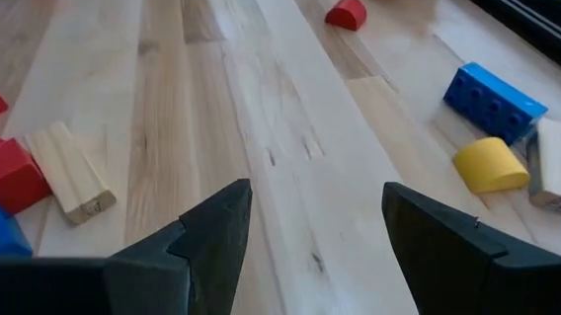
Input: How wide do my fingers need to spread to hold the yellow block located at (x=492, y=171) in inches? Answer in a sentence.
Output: I'd put it at 1.3 inches.
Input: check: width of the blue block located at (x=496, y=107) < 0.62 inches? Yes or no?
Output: no
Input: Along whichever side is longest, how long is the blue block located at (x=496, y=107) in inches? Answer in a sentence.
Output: I make the blue block located at (x=496, y=107) about 2.5 inches.
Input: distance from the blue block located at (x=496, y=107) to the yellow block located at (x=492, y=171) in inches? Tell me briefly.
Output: Roughly 2.3 inches.
